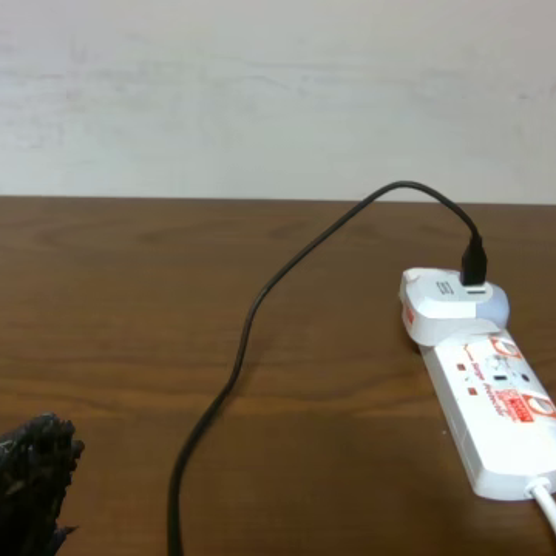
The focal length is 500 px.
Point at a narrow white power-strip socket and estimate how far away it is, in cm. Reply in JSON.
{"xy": [510, 431], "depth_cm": 27.9}
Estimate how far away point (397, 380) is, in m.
0.344
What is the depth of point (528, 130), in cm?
58.9
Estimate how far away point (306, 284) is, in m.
0.444
